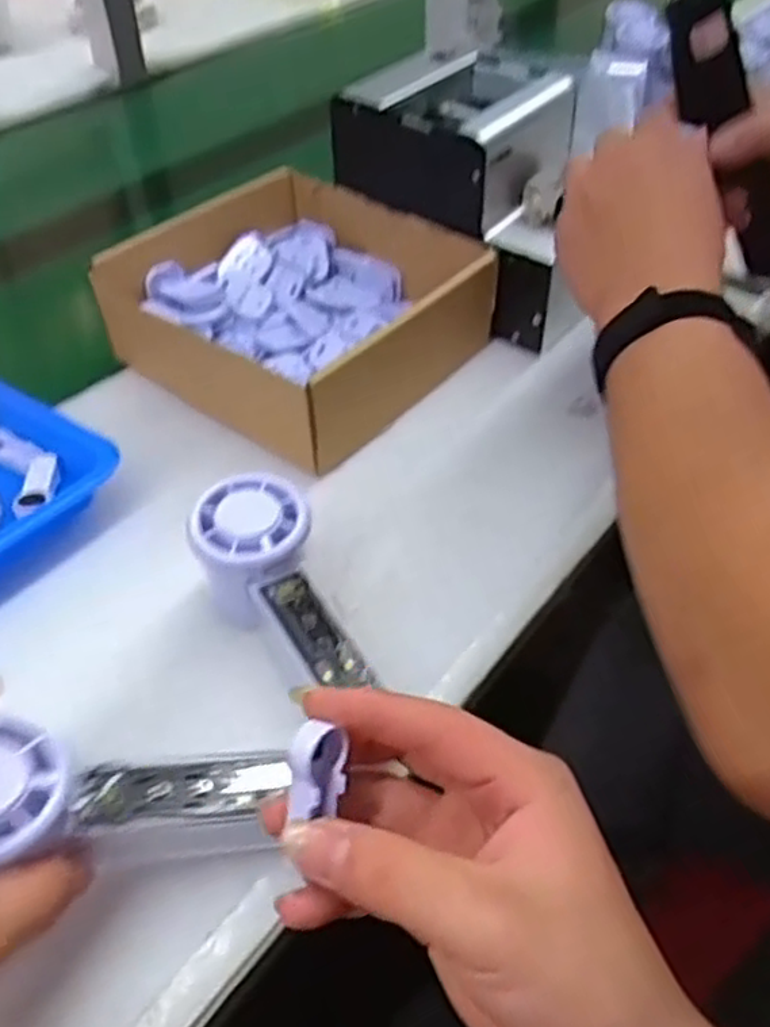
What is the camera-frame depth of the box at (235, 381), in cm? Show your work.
Edges: (114, 245), (405, 413)
Actual size parallel to the image plane ≈ 23.0 cm
Size in pixels = √((405 − 114)² + (413 − 245)²) = 336 px
Focal length ≈ 860 px
Depth = focal length × actual size / size in pixels = 860 × 23.0 / 336 = 58.9 cm
